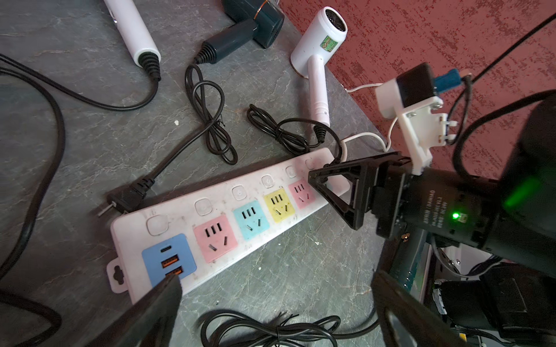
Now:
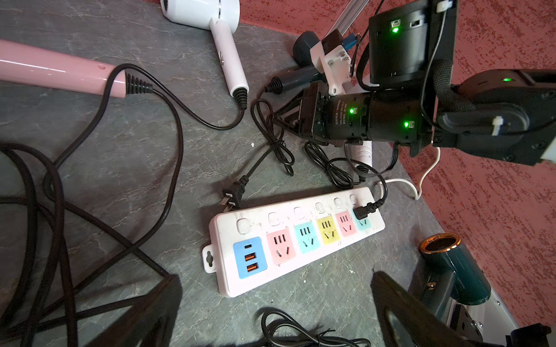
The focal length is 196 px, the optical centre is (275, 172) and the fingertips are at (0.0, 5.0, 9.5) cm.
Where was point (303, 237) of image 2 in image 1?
[247, 220]
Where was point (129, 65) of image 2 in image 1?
out of view
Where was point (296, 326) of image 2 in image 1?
[249, 324]
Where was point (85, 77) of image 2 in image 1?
out of view
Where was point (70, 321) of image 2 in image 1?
out of view
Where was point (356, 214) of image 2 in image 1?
[312, 180]
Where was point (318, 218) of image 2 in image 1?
[265, 194]
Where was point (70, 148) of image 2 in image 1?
out of view
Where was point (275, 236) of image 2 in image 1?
[206, 227]
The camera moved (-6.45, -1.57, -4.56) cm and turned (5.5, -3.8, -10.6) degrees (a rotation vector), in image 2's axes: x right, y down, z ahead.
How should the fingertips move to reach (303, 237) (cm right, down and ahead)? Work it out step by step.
Same point in image 1: (247, 220)
Lens distortion: small
Without the rotation = (247, 220) rotated by (-5.5, 3.8, 10.6) degrees = (249, 235)
Parallax in x = 249 - 303 = -54 px
Pixels from centre = 249 - 275 = -26 px
Depth = (focal length * move right - pixels from centre * move ahead) / parallax = (196 * (-6.45) - (-26) * (-4.56)) / (-54) = (-1264.2 - 118.56) / (-54) = -1382.76 / (-54) = 25.6 cm
Right of the camera: about 3.7 cm
Down from the camera: about 8.1 cm
From the fingertips = (right, down, depth) - fingertips = (3.7, 8.1, 25.6) - (0.0, 5.0, 9.5) = (3.7, 3.1, 16.1) cm
Is that point where the fingertips would close? no
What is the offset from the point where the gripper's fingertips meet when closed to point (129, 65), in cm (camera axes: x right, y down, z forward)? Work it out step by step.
Same point in image 1: out of view, so can't triangulate
Depth: about 22.1 cm
Right of the camera: about -16.6 cm
Down from the camera: about -11.3 cm
From the fingertips = (right, down, depth) - fingertips = (-16.6, -11.3, 22.1) - (0.0, 5.0, 9.5) = (-16.6, -16.3, 12.6) cm
Is that point where the fingertips would close? no
